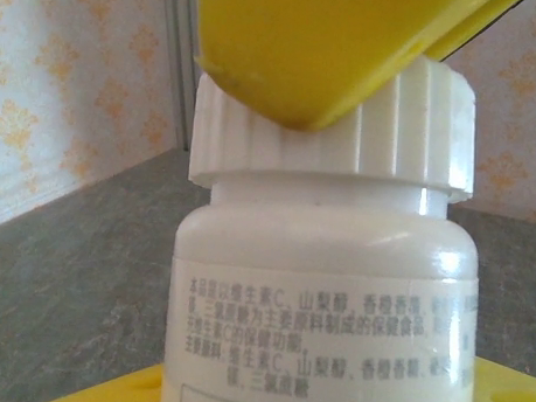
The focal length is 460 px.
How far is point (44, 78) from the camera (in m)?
0.520
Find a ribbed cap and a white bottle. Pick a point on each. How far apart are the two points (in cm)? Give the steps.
Ribbed cap: pixel (410, 134), depth ≈ 5.8 cm
White bottle: pixel (322, 312), depth ≈ 5.1 cm
Difference across the image ≈ 2.4 cm
Depth difference = 5.8 − 5.1 = 0.7 cm
Total distance = √(difference across the image² + depth difference²) = √(2.4² + 0.7²) = 2.5 cm
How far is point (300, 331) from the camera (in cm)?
5.1
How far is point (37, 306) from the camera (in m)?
0.378
